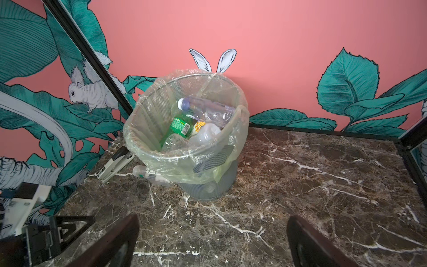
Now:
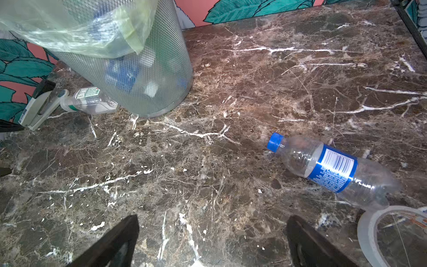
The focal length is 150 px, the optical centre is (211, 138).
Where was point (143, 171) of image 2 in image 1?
[191, 252]
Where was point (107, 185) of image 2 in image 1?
[160, 257]
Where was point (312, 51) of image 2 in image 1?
[333, 177]
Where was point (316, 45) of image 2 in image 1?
[337, 171]
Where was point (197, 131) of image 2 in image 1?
[238, 226]
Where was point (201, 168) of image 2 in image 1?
[240, 263]
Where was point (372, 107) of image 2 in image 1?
[384, 246]
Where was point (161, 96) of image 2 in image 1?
[215, 192]
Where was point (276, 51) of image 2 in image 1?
[304, 167]
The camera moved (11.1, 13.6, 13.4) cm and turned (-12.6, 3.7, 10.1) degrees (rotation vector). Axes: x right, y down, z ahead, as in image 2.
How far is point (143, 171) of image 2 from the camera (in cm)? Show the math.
In image 1: (191, 252)
Lens distortion: small, but non-square pixels can throw off triangulation
Depth by eye ≈ 32.8 cm
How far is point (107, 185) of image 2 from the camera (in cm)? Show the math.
In image 1: (160, 257)
Lens distortion: small, but non-square pixels can throw off triangulation
Depth by eye ≈ 33.3 cm
